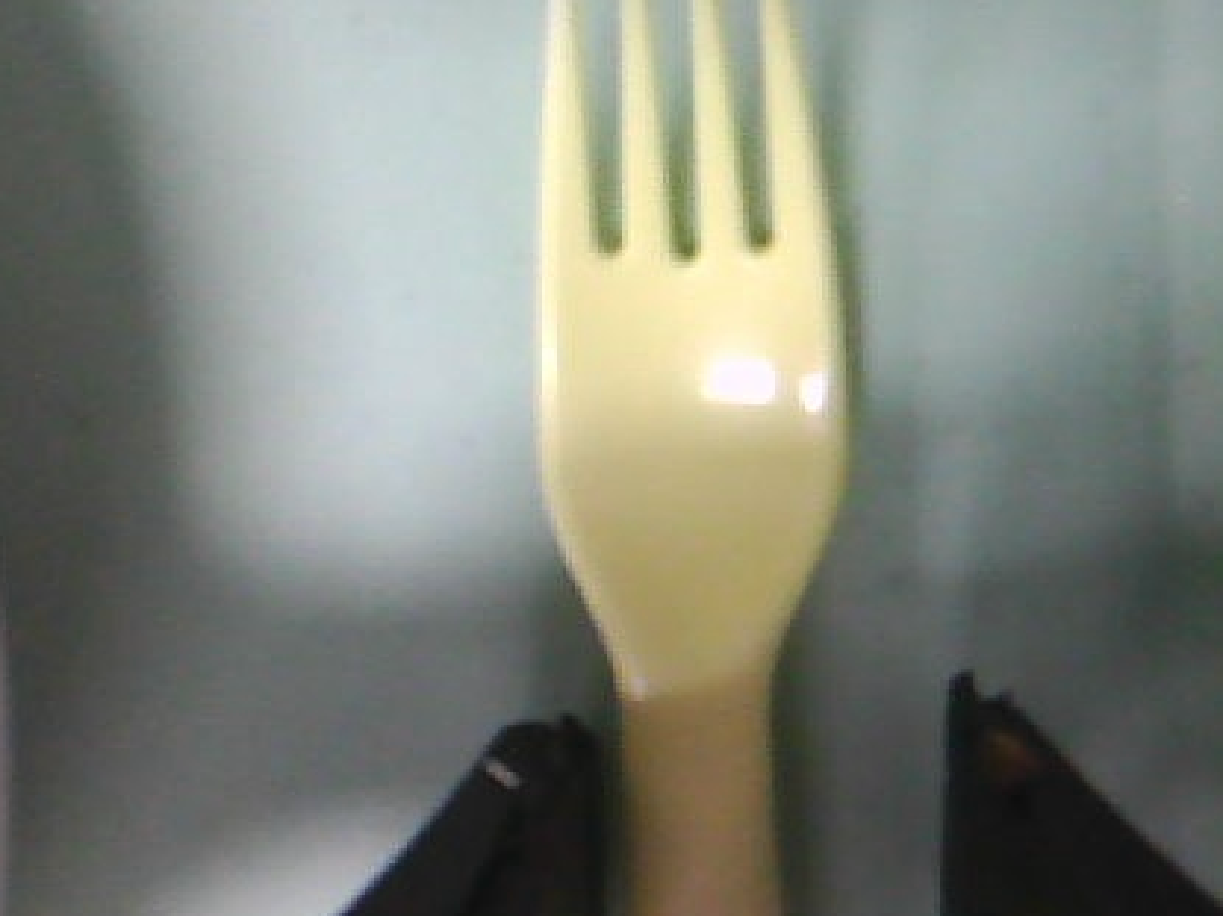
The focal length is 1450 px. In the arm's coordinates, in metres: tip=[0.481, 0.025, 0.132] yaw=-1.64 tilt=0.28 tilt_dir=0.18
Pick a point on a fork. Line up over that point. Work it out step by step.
Fork: pixel (688, 437)
Where the gripper would land: (773, 810)
Offset right in the picture ≈ -0.006 m
Offset up in the picture ≈ 0.031 m
Picture right, in the arm's axes = (cos(yaw), sin(yaw)) = (cos(-1.64), sin(-1.64)) = (-0.069, -0.998)
Picture up, in the arm's axes = (-sin(yaw), cos(yaw)) = (0.998, -0.069)
Move = offset right × picture right + offset up × picture up = -0.006 × (-0.069, -0.998) + 0.031 × (0.998, -0.069) = (0.031, 0.004) m
New position = tip + move = (0.481, 0.025) + (0.031, 0.004) = (0.512, 0.029) m
Length of the move = √(0.031² + 0.004²) = 0.031 m
Lined up before the move (within 0.02 m)? 0.031 ≥ 0.02, so no
